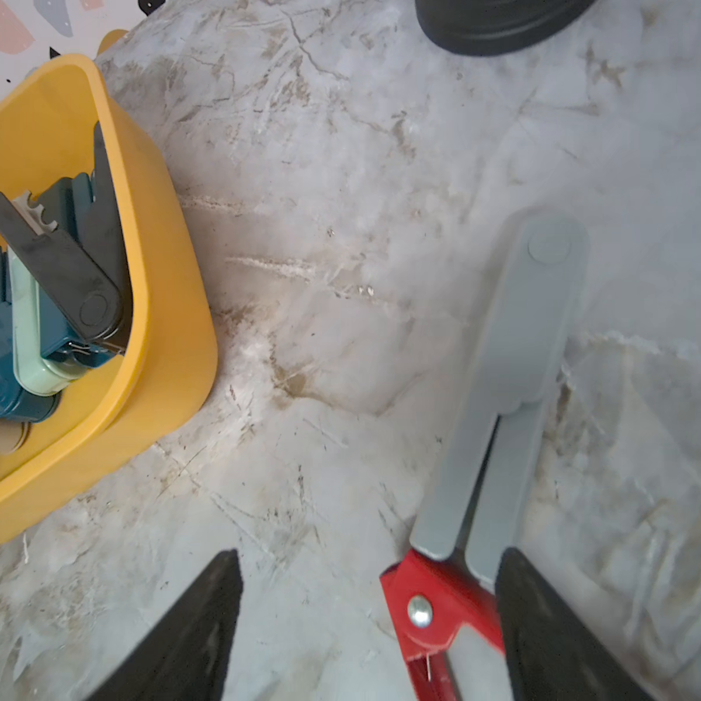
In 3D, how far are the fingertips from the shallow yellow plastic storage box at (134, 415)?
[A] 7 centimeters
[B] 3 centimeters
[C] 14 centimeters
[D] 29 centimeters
[C] 14 centimeters
